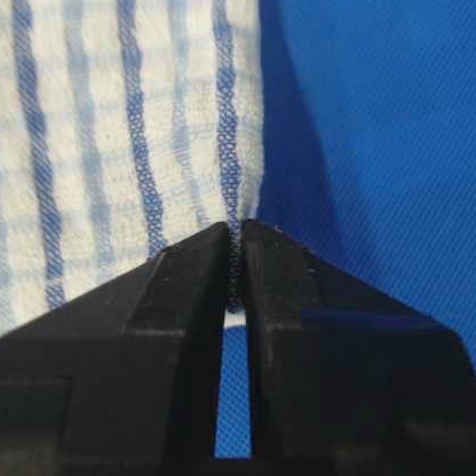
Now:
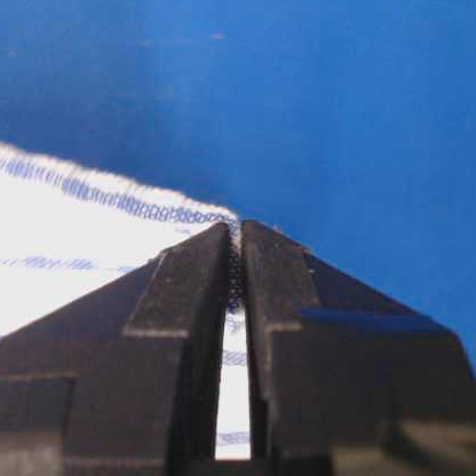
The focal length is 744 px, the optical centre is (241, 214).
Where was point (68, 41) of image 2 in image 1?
out of view
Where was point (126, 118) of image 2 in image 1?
out of view
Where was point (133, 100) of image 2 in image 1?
out of view
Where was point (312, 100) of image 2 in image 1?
out of view
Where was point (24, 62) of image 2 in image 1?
out of view
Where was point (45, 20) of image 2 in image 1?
out of view
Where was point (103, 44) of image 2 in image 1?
out of view
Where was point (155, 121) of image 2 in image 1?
out of view
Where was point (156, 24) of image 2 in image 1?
out of view
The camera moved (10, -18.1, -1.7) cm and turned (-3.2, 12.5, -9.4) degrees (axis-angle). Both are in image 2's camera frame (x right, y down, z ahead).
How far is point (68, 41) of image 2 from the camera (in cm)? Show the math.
In image 1: out of view, so can't triangulate
Estimated depth: about 23.9 cm
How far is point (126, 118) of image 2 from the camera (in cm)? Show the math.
In image 1: out of view, so can't triangulate
Estimated depth: about 24.2 cm
